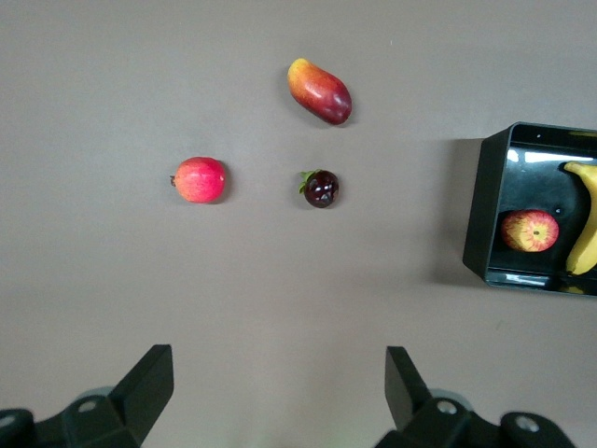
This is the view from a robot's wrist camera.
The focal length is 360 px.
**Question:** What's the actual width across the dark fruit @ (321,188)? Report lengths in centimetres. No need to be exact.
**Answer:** around 6 centimetres

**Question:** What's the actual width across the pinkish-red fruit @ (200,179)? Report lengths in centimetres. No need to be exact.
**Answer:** around 9 centimetres

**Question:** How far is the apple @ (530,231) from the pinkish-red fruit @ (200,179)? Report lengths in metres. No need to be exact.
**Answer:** around 0.52 metres

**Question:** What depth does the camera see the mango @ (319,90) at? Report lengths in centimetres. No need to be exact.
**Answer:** around 55 centimetres

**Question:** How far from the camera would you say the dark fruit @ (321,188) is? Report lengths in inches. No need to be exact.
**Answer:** around 23 inches

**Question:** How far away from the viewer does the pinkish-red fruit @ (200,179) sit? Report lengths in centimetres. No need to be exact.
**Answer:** around 56 centimetres

